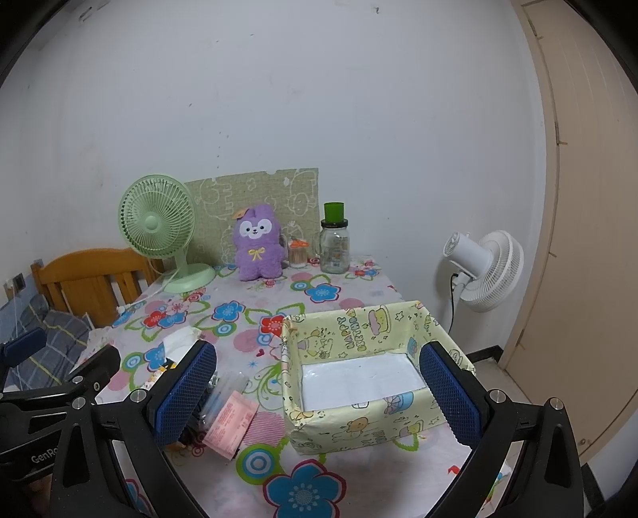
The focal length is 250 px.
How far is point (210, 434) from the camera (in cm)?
22.0
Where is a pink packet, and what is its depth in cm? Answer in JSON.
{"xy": [231, 422], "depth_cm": 24.5}
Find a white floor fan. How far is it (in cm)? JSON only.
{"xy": [484, 269], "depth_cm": 64.6}
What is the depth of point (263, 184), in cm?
69.0
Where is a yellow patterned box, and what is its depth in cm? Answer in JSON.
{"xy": [371, 370], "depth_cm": 33.1}
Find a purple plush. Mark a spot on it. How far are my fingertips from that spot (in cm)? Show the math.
Where the fingertips would meet: pixel (319, 340), depth: about 12.9 cm
Purple plush: pixel (257, 243), depth: about 63.7 cm
Forward = object depth - fingertip depth = 63.7 - 12.9 = 50.8 cm
Right of the fingertips: about -16.0 cm
Down from the fingertips: about -11.6 cm
Total distance = sqrt(forward^2 + right^2 + down^2) = sqrt(50.8^2 + (-16.0)^2 + (-11.6)^2) = 54.5 cm
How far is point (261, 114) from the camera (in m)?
0.599
